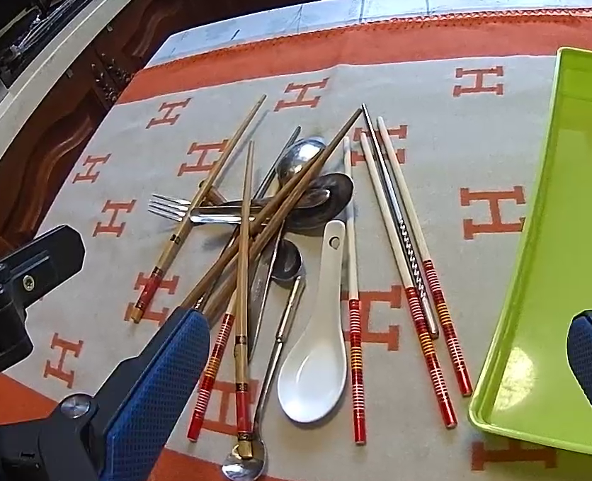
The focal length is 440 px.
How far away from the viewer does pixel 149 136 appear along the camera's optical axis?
0.48 m

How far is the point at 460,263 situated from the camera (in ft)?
0.87

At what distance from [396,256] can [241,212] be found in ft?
0.40

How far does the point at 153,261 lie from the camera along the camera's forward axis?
14.31 inches

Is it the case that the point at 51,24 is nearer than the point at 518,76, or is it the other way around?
the point at 518,76

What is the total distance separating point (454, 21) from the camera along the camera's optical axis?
16.58 inches

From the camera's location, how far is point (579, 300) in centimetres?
21.8

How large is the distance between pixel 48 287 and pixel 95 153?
421 millimetres

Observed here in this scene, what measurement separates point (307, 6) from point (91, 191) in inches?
15.14

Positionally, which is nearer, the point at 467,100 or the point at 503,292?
the point at 503,292

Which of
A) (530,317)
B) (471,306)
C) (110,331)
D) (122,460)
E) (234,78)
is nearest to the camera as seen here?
(122,460)

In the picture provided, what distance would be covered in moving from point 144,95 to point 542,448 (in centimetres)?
58.4

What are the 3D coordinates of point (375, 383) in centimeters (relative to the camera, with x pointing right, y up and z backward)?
(4.4, -8.5, -24.4)

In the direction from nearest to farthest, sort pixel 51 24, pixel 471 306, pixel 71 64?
1. pixel 471 306
2. pixel 71 64
3. pixel 51 24

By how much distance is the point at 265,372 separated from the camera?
27.2 cm

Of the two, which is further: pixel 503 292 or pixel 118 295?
pixel 118 295

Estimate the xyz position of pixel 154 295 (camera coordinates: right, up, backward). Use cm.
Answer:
(-11.7, -4.6, -34.2)

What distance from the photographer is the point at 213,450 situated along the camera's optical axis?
0.831ft

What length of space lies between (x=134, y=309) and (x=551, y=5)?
552mm

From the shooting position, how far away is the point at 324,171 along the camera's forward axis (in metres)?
0.35

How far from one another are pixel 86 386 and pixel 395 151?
1.057 ft

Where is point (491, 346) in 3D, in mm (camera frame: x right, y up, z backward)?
(90, -52, -187)

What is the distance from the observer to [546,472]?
178mm
